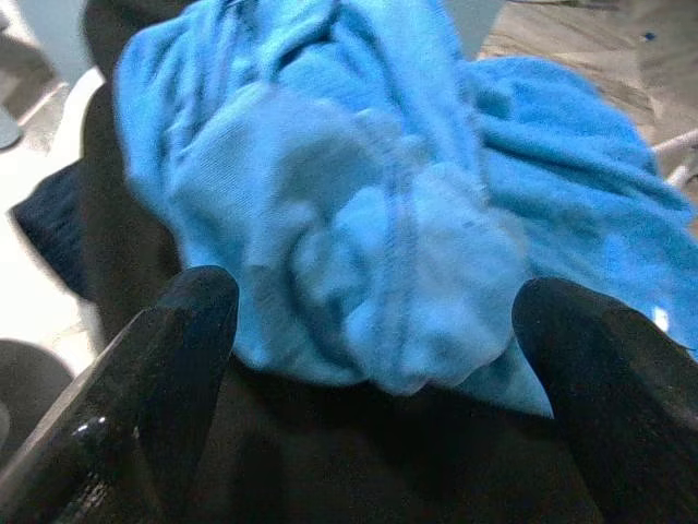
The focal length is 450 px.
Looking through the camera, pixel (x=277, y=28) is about 16 cm away.
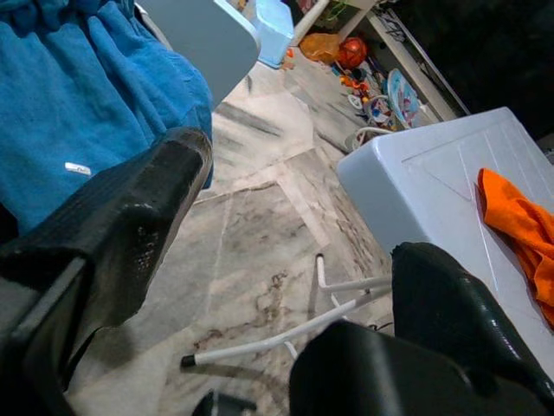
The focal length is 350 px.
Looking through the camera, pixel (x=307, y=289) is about 101 cm away.
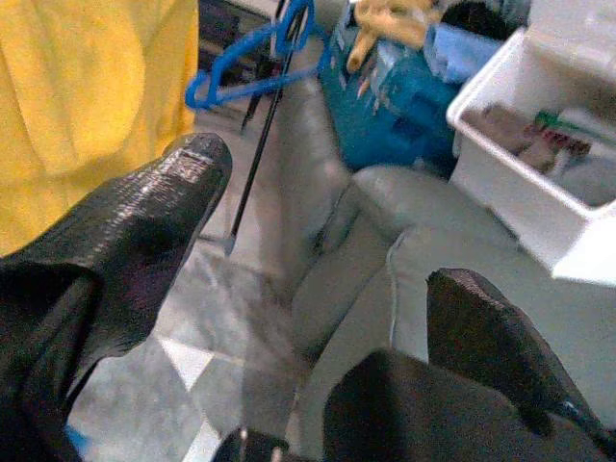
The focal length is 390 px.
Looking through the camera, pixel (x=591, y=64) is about 59 cm away.
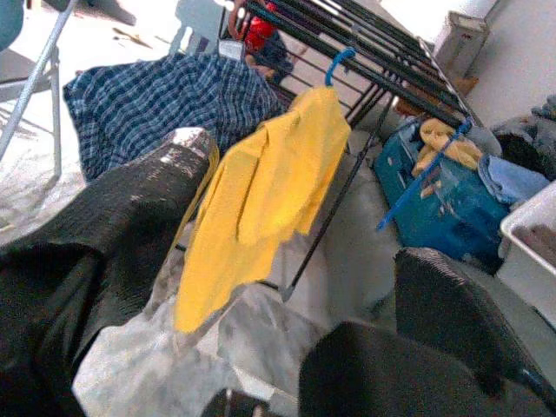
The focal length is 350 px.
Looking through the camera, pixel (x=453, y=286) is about 8 cm away.
